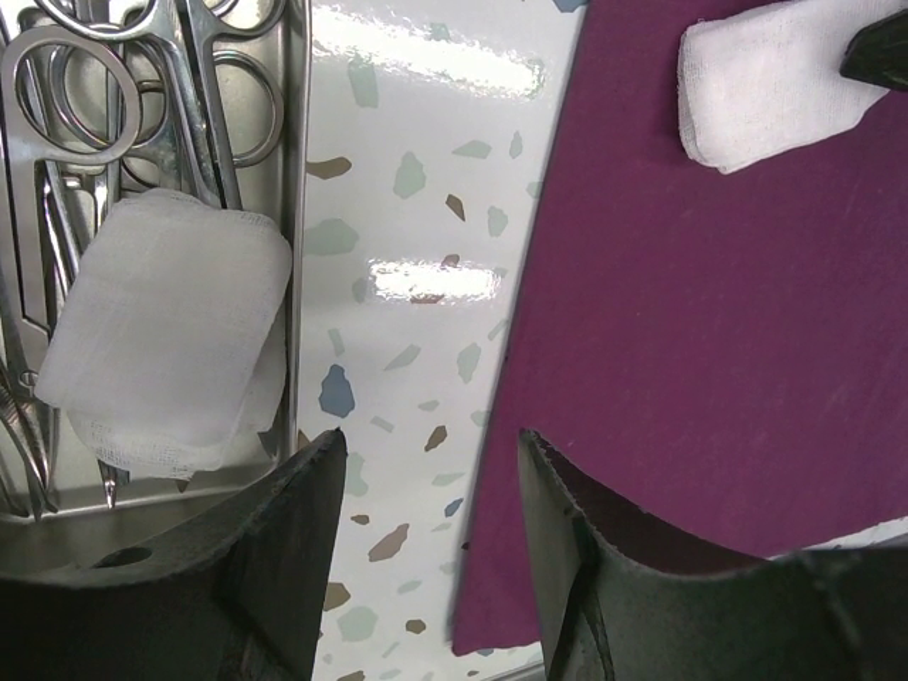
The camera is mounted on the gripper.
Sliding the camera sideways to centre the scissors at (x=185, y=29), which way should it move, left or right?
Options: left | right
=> left
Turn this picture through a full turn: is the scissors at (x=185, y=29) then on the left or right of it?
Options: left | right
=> left
